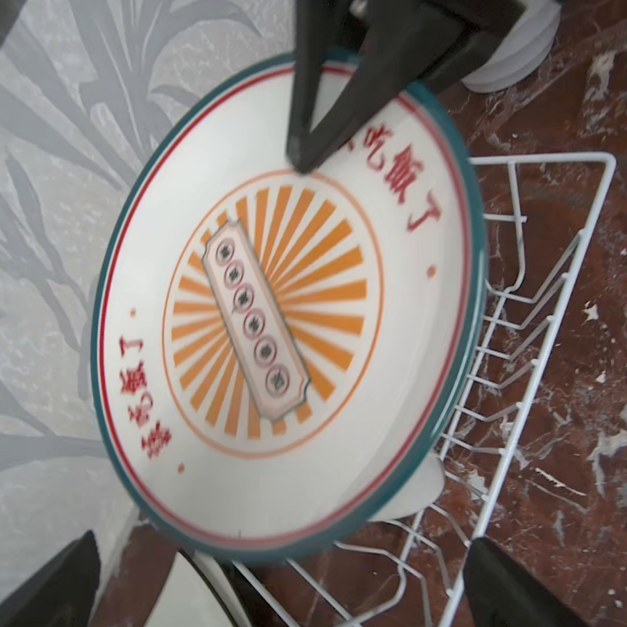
Give the two-axis move, ignoring depth, that centers the gripper on the orange sunburst design at x=318, y=260. Measure in mm. Just the number. Count right and down as positive.
=> 18, -42
how far is the orange sunburst design at x=318, y=260 in front of gripper along the direction its pointing
Measure in mm. Just the number.
=> 101
Lateral shift needed to align the end effector with the dish rack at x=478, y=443? Measure in mm. Just the number. Use signs: + is right.
=> 170
If the gripper moves 100 mm in the direction it points, is it still short of the dish rack, or not?
=> yes
